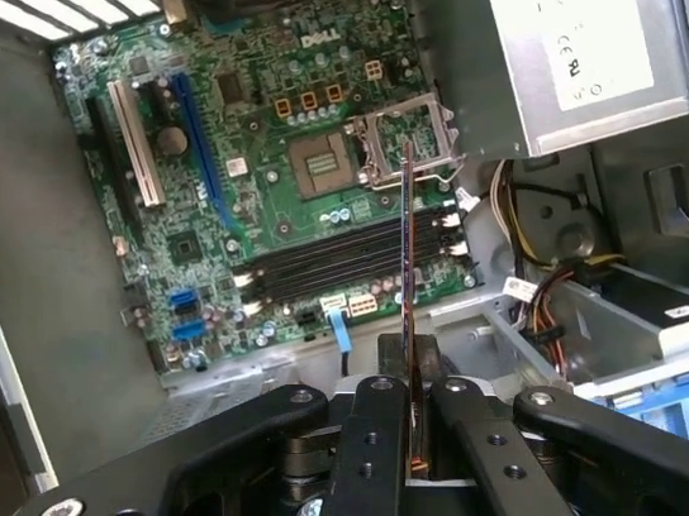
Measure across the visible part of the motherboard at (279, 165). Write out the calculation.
Real size ≈ 24.9 cm
Edge pixels: (104, 214), (451, 118)
Apparent size = √((451 - 104)² + (214 - 118)²) = 360 px
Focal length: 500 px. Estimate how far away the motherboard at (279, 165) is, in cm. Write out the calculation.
Distance = focal length · real size / apparent size = 500 · 24.9 / 360 = 34.6 cm
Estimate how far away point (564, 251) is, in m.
0.377
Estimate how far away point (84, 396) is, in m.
0.283
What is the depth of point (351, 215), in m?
0.358
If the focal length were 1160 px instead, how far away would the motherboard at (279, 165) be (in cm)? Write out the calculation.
Distance = focal length · real size / apparent size = 1160 · 24.9 / 360 = 80.2 cm
